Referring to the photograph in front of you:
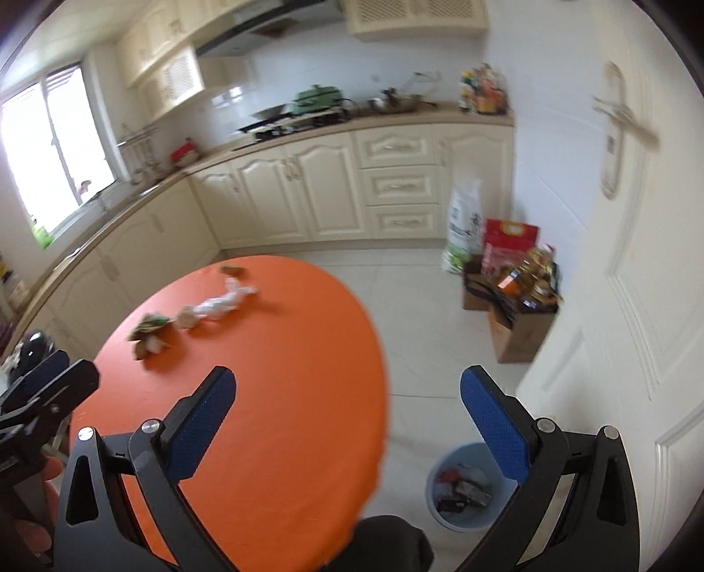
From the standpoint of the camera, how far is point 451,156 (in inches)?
46.62

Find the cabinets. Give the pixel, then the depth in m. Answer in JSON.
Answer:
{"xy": [334, 193], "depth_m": 1.502}

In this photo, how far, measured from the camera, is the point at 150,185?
178.0cm

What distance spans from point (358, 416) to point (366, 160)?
4.418 feet

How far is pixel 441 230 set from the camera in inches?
58.55

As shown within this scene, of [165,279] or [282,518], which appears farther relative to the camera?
[165,279]

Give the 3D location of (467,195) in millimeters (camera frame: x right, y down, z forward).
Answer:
(546, -423, 1080)

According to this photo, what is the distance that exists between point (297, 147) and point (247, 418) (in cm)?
143.5

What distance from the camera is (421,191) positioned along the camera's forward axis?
1.362 metres

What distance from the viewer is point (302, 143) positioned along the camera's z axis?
1.319 metres

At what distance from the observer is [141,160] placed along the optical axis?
5.381 feet

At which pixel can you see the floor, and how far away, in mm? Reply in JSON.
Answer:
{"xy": [422, 316], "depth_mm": 1239}

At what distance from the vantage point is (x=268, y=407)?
269 mm

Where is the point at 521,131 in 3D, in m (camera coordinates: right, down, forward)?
(0.822, -0.739, 0.913)

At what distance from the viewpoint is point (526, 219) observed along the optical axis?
1053 mm

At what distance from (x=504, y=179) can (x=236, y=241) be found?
1870 millimetres

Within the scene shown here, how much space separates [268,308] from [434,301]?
1.058 m

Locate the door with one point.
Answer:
(638, 308)

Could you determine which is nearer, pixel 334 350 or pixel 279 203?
pixel 334 350

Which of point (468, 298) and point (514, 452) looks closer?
point (514, 452)
